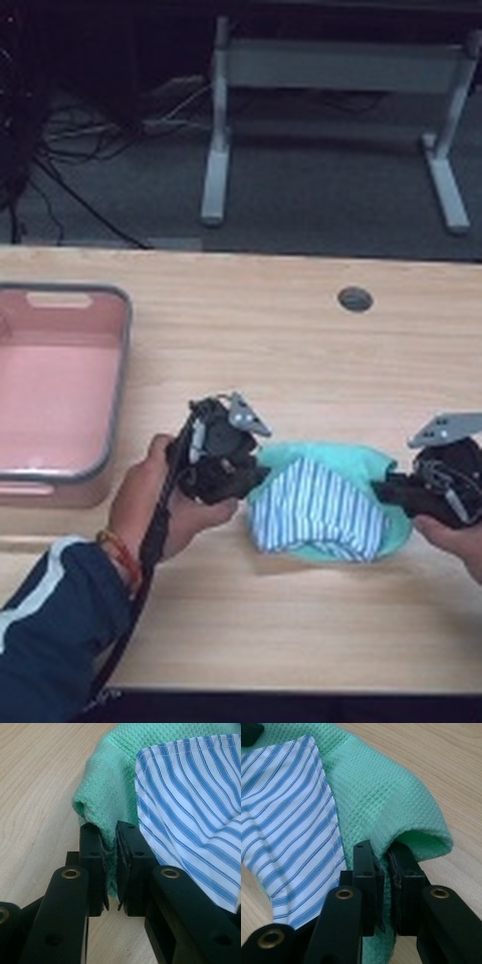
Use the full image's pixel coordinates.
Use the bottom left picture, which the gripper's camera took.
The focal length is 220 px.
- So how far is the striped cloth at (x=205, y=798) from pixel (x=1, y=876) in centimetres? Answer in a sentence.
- I'd say 14.7 centimetres.
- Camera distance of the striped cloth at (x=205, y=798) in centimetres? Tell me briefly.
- About 14.6 centimetres.
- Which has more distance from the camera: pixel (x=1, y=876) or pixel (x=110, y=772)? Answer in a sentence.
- The more distant is pixel (x=1, y=876).
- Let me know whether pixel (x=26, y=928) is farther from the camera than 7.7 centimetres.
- no
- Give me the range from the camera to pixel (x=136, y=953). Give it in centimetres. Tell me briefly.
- Estimated at 14.3 centimetres.
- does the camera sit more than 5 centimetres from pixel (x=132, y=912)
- yes
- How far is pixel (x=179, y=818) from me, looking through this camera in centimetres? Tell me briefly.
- Estimated at 13.6 centimetres.
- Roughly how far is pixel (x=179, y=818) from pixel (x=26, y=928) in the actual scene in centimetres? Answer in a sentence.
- It's about 10.6 centimetres.
